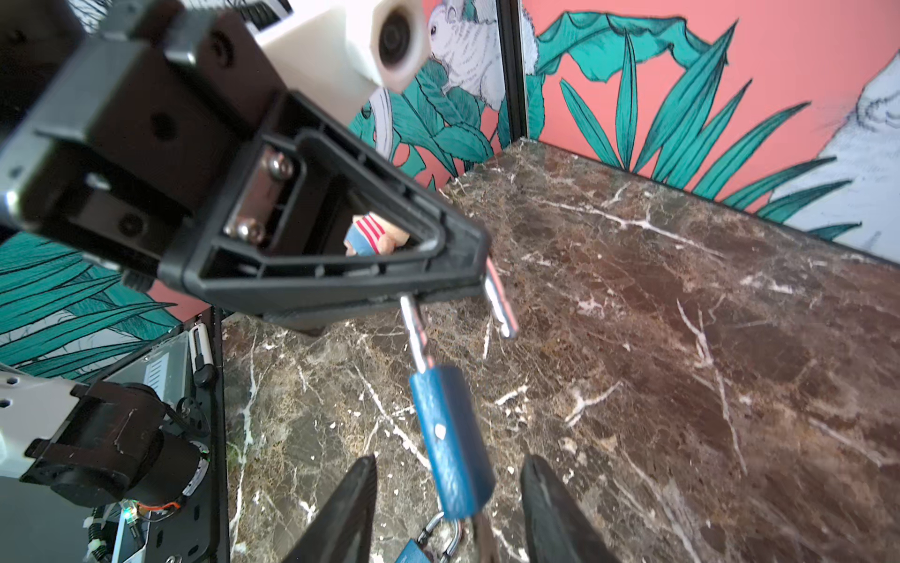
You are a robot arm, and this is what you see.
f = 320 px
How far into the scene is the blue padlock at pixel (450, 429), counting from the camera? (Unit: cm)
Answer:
Approximately 8.1 centimetres.
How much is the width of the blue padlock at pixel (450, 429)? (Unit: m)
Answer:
About 0.015 metres.
